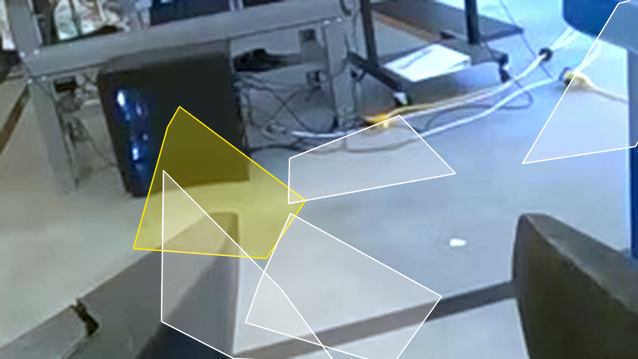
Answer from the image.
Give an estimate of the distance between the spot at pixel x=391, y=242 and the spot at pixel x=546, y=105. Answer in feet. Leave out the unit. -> 4.0
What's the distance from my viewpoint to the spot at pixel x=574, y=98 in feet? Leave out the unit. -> 10.2
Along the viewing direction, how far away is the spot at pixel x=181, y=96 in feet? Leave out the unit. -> 8.7
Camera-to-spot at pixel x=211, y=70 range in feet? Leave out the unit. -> 8.6
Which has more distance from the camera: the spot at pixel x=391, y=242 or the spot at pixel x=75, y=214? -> spot at pixel x=75, y=214
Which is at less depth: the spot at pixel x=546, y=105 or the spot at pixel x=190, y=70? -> spot at pixel x=190, y=70
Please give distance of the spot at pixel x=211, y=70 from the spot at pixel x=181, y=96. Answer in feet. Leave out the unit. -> 0.5
